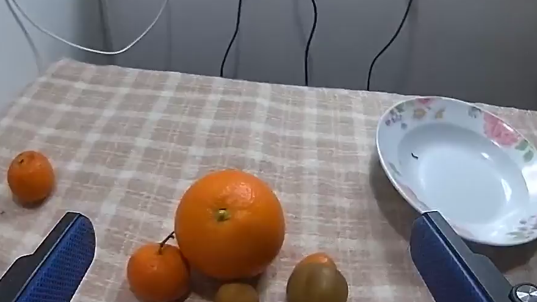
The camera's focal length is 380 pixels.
(1) is the large orange at 228,216 over 3 inches wide
Reply YES or NO.
Solution: NO.
(2) Report the depth value at the brown fruit at 316,285. A rough figure will do.
Solution: 7 inches.
